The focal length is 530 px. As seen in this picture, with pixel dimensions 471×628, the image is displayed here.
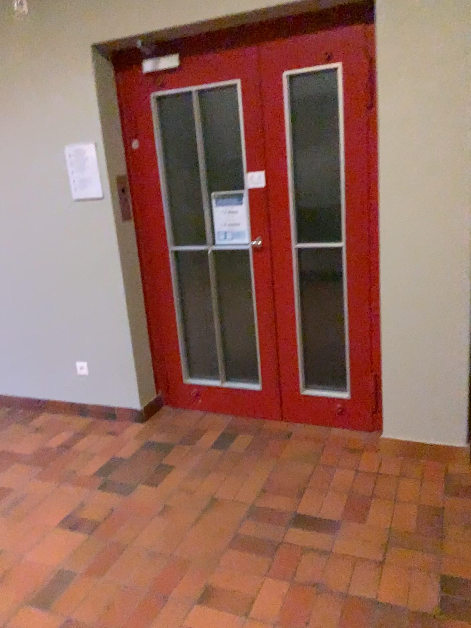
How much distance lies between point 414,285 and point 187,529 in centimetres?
152

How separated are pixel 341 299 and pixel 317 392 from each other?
60 centimetres

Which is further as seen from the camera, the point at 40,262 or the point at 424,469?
the point at 40,262

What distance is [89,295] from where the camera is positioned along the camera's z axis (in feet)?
10.8

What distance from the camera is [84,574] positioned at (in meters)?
2.09

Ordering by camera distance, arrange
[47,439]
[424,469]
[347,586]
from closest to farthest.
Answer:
1. [347,586]
2. [424,469]
3. [47,439]

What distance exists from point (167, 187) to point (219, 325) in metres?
1.30

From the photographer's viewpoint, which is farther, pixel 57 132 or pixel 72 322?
pixel 72 322

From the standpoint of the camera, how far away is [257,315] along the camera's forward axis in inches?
122

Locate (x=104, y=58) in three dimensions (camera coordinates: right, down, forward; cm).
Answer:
(-72, -142, 291)

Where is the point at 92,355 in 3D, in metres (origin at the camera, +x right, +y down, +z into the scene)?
(-0.92, 0.26, 3.41)

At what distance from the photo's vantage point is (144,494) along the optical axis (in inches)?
102

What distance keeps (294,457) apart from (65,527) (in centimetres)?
118

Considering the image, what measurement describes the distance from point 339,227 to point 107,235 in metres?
1.34

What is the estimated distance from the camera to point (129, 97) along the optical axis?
120 inches

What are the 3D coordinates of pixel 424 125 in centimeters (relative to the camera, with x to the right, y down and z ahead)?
(82, -82, 230)

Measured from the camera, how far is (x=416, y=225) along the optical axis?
2427 millimetres

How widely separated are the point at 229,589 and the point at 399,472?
1.06 m

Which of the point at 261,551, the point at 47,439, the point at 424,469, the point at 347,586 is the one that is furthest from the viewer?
the point at 47,439

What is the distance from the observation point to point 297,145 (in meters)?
2.78

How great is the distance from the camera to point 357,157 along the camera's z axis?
8.67 feet

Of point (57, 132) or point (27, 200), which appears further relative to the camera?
point (27, 200)

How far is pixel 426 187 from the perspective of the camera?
237 centimetres
